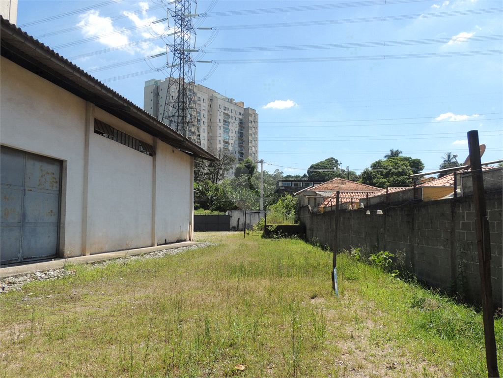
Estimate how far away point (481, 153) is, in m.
3.729
